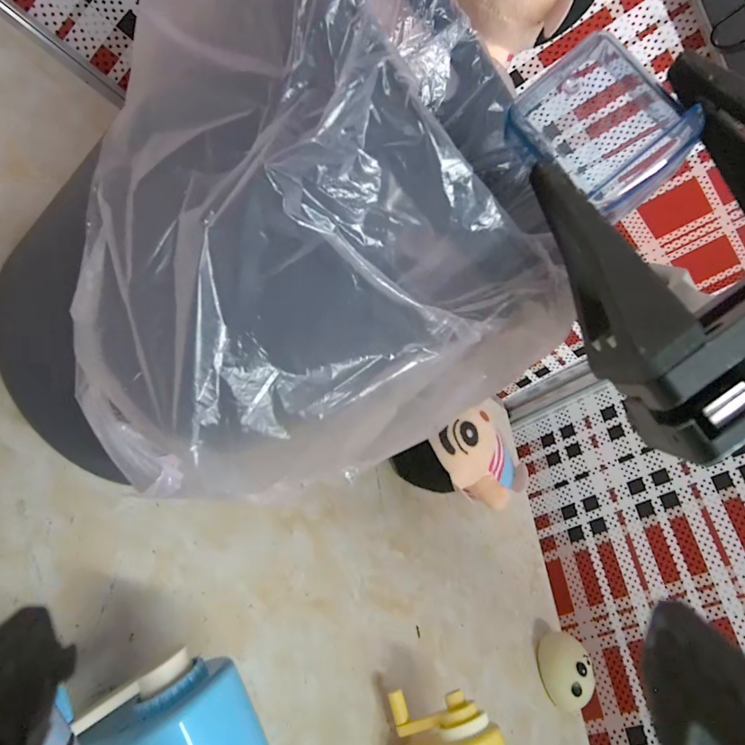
Q: 30mm: is the tray at (x=600, y=123) wider than that? True or false?
A: True
Q: How far does the bin at (x=270, y=207) lie from the point of view of this shot?
A: About 197mm
